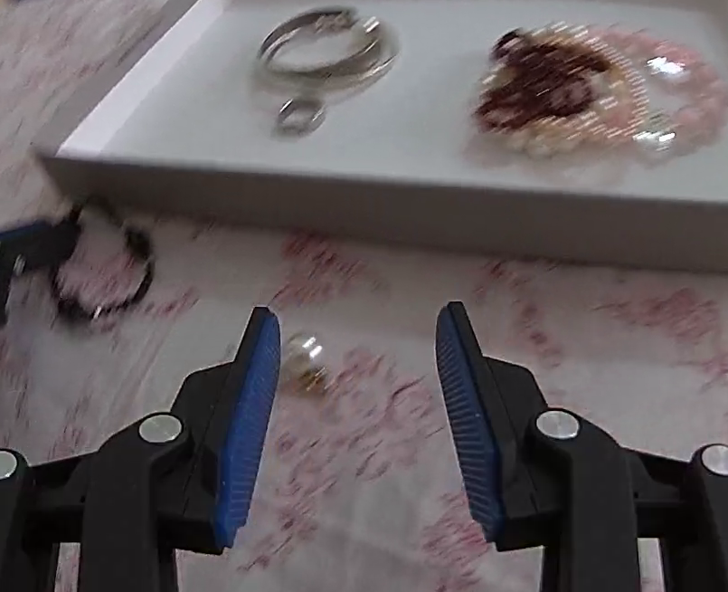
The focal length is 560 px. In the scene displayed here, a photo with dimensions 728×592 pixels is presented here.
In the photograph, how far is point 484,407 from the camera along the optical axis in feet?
0.286

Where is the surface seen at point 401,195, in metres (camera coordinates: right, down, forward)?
(0.011, -0.030, 0.165)

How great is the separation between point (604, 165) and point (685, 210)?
6.0 cm

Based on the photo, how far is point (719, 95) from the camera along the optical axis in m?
0.184

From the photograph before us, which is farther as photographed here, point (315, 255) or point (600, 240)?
point (315, 255)

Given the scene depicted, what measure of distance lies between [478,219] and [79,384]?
149mm

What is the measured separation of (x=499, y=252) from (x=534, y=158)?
49 mm

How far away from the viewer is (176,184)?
0.196 meters

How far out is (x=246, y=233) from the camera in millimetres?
209

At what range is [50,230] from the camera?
208 mm

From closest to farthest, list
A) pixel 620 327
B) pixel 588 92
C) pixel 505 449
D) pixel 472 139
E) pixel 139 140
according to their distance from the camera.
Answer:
pixel 505 449 → pixel 620 327 → pixel 588 92 → pixel 472 139 → pixel 139 140

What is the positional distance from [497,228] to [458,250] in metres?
0.019

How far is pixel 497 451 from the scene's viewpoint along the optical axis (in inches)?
3.07

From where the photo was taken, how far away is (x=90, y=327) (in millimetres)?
197

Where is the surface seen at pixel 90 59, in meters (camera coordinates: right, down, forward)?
(-0.199, -0.162, 0.340)

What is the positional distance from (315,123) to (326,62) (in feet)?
0.174

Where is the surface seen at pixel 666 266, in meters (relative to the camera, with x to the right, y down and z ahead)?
(0.095, -0.005, 0.158)

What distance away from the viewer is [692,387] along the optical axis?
0.140 m

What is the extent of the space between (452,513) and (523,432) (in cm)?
6.6

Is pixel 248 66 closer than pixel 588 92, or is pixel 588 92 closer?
pixel 588 92

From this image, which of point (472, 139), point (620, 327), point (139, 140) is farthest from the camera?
point (139, 140)

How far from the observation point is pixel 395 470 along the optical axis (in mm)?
148

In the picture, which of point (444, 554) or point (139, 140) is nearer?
point (444, 554)
